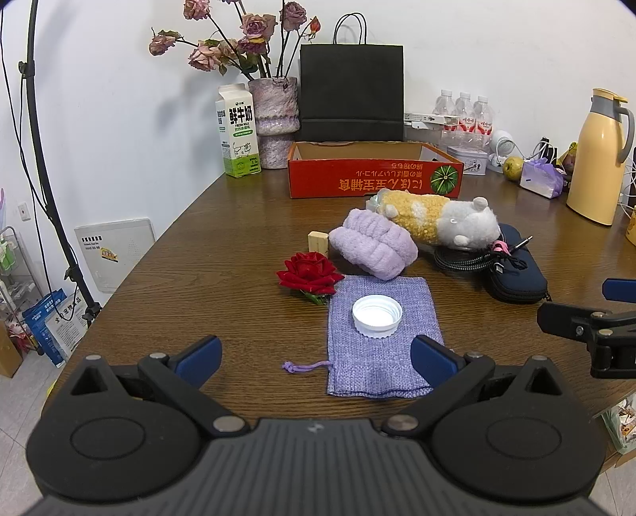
Prompt: Between the spot at pixel (169,384) and the spot at pixel (460,33), which is nearer the lens?
Response: The nearer one is the spot at pixel (169,384).

Prompt: Estimate the distance between the camera and the spot at pixel (502,219). Give it in cm.
Response: 44.6 centimeters, roughly.

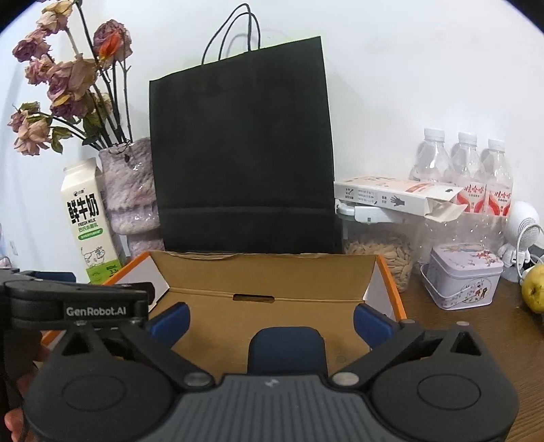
Prompt: Between the spot at pixel (124,85) and the spot at pixel (384,217), which is nearer the lens?
Response: The nearer one is the spot at pixel (384,217).

Prompt: Estimate the distance between the camera and the spot at pixel (433,164). Give it in cm.
Response: 30.8 centimeters, roughly.

